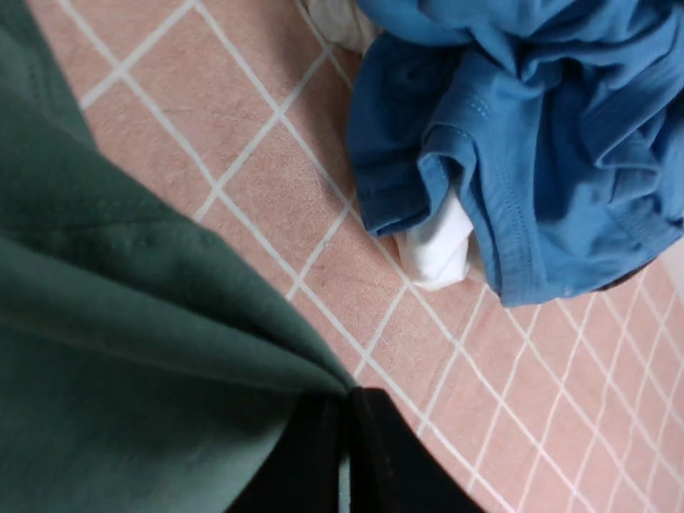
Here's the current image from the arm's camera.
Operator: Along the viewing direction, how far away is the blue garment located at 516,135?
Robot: 24.4 centimeters
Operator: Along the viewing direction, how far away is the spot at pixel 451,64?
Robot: 24.3 centimeters
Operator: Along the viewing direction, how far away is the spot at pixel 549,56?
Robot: 22.8 centimeters
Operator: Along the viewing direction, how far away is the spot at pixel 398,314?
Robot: 29.4 centimeters
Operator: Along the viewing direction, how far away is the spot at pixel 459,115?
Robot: 22.8 centimeters
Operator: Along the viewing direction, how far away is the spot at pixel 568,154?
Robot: 26.0 centimeters
